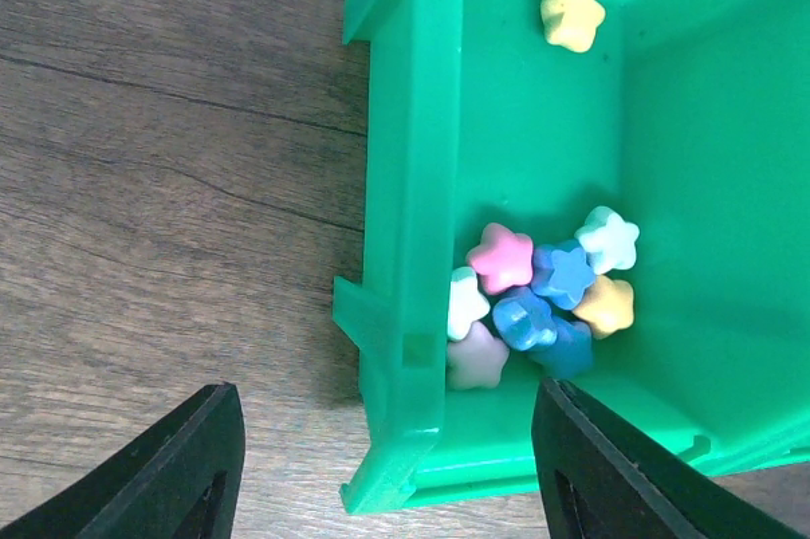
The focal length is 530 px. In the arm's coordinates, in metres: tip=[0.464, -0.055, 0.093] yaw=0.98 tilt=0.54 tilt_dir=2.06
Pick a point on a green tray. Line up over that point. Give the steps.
Green tray: pixel (673, 124)
Going straight down, the gripper lands at: (384, 407)
Error right in the picture ≈ 0.115 m
Error up in the picture ≈ 0.070 m
Picture right, in the arm's axes = (cos(yaw), sin(yaw)) = (cos(0.98), sin(0.98)) = (0.557, 0.830)
Picture up, in the arm's axes = (-sin(yaw), cos(yaw)) = (-0.830, 0.557)
Move = error right * picture right + error up * picture up = 0.115 * (0.557, 0.830) + 0.070 * (-0.830, 0.557) = (0.006, 0.134) m
New position = tip + move = (0.464, -0.055) + (0.006, 0.134) = (0.470, 0.079) m
Length of the move = sqrt(0.006^2 + 0.134^2) = 0.134 m
Lined up before the move (within 0.02 m)? 0.134 >= 0.02, so no
